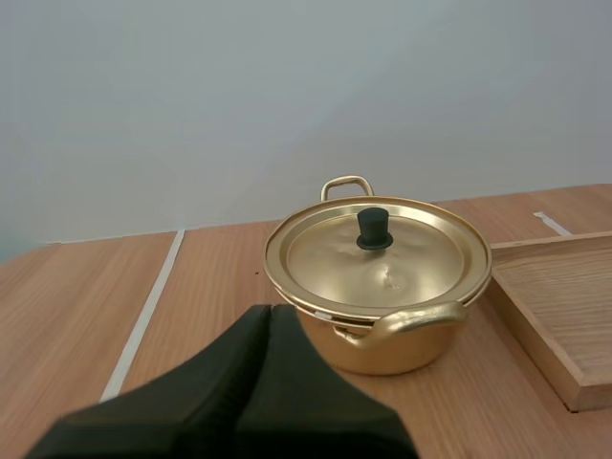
<question>Given that the knob won't move, must the wooden tray near (549, 291) go left or right to reach it?</question>
<answer>left</answer>
<question>Which way must the lid move to reach the wooden tray near (549, 291), left or right?</question>
<answer>right</answer>
<question>Estimate the width of the knob: is it below 0.04 meters? True or false?</question>
<answer>true</answer>
